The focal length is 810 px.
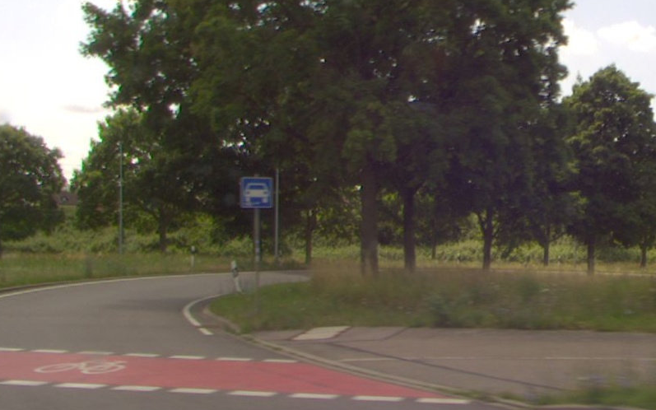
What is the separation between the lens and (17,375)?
10.6 meters

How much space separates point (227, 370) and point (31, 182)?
59173 mm

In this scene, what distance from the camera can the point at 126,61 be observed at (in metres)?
27.1

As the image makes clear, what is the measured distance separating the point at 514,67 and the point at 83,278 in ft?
58.6

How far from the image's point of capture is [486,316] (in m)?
14.4

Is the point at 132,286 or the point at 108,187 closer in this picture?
the point at 132,286

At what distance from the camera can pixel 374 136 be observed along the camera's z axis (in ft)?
64.7

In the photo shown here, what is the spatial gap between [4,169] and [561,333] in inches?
2354

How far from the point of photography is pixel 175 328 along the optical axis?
17046 mm

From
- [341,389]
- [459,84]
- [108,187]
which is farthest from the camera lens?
[108,187]

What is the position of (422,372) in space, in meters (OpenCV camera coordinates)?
(1.23, 2.09, 10.41)

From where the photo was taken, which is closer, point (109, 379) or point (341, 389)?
point (341, 389)

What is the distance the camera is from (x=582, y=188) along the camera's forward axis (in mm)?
48554

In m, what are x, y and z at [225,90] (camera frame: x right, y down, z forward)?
(-2.46, -2.75, 21.60)

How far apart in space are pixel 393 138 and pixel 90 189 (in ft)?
160

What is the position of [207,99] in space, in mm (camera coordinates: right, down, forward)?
(-2919, -2588, 21856)

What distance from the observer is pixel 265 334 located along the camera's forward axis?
622 inches

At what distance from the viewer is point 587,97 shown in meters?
49.9

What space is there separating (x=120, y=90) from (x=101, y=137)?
142 ft

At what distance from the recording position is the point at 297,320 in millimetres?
16515

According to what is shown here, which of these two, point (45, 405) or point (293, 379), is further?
point (293, 379)

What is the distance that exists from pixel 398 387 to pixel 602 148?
41744 mm

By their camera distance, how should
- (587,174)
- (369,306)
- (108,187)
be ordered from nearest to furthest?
(369,306)
(587,174)
(108,187)
